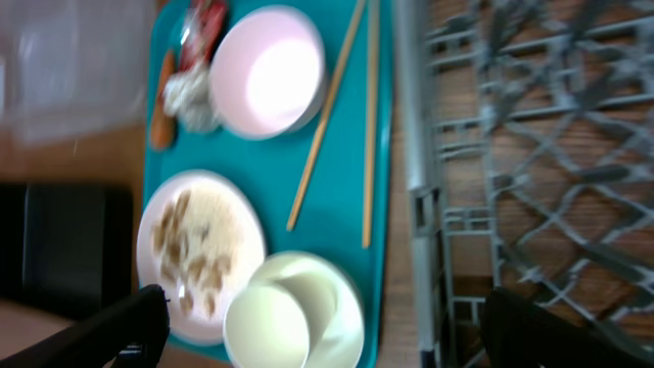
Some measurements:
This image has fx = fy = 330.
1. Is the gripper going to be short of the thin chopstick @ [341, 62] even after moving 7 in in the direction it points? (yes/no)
yes
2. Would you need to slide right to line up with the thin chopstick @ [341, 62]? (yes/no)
yes
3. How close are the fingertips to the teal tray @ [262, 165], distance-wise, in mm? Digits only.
276
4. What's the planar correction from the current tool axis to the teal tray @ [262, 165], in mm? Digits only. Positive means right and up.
(-68, -60)
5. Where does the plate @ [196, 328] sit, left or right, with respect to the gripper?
left
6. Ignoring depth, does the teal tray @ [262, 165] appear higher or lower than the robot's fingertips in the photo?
higher
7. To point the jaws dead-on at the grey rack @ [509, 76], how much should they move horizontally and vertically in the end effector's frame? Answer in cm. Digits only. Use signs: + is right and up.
(14.3, 4.0)
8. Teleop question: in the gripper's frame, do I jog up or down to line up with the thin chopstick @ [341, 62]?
up
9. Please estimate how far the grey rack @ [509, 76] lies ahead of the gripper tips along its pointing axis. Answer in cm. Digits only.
19.8
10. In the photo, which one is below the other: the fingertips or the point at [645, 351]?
the point at [645, 351]
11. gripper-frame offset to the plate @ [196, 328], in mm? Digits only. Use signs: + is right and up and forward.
(-146, -234, 198)
